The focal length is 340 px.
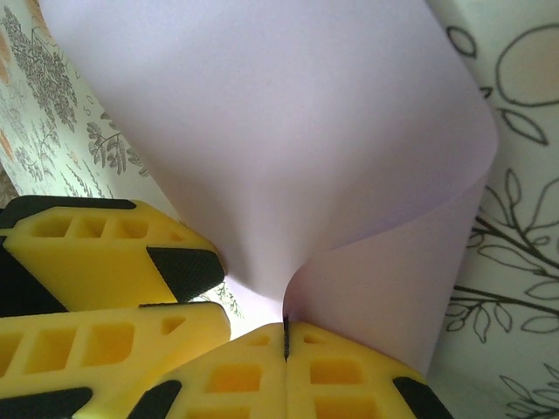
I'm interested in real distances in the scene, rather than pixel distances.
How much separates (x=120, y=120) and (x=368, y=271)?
99mm

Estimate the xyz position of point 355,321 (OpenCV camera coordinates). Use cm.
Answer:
(1.6, 2.4, 7.3)

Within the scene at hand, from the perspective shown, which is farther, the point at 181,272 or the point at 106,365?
the point at 181,272

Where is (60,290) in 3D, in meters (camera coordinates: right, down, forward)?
(-0.072, 0.026, 0.109)

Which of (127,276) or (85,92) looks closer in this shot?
(127,276)

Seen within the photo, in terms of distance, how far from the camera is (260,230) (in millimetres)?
89

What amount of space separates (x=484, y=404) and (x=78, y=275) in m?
0.113

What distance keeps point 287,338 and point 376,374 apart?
22 mm

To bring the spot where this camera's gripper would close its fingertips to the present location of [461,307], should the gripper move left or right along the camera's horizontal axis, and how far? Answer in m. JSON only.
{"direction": "right", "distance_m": 0.030}

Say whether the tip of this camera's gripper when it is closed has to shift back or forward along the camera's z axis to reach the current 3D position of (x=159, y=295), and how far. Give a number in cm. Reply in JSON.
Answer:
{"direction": "forward", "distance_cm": 2.6}

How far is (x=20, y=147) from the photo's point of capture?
1.052 feet

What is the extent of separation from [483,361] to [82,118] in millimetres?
176

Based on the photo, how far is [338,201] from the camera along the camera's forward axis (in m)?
0.066

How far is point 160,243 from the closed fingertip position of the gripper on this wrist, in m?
0.049

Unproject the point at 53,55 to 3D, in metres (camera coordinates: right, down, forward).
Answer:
(-0.102, -0.069, 0.151)

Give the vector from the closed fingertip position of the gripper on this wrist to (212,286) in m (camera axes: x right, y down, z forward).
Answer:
(-0.026, -0.008, 0.028)

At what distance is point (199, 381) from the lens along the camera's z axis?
0.062 metres

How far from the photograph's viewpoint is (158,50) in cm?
8.6

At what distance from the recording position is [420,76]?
0.152 feet

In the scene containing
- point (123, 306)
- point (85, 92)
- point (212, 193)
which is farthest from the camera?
point (85, 92)

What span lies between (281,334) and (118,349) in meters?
0.041

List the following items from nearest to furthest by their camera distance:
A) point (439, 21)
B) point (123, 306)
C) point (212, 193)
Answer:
point (439, 21), point (212, 193), point (123, 306)

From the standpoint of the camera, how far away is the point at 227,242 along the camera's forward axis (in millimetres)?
105

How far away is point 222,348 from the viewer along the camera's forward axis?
74mm

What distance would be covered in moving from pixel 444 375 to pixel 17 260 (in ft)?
0.384

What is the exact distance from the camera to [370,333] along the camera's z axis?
0.233ft

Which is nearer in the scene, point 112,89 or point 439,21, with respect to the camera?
point 439,21
